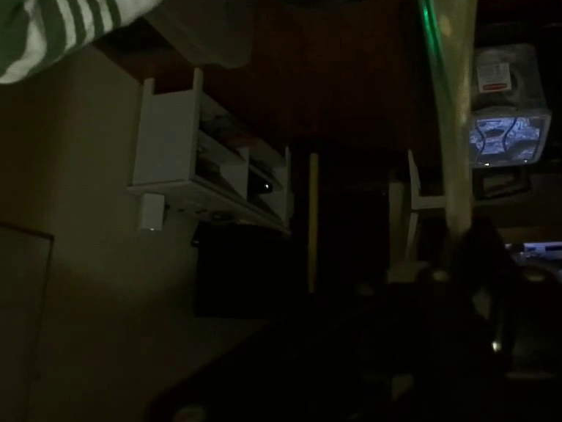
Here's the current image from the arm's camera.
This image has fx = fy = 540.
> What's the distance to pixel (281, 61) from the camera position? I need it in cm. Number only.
248.3
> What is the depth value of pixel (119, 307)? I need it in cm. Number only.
259.3
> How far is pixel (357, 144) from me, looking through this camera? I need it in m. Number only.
3.443
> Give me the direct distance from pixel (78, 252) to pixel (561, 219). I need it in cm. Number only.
305.3
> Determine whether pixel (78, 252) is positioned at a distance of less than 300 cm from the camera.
Yes
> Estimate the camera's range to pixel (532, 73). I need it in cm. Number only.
152.3
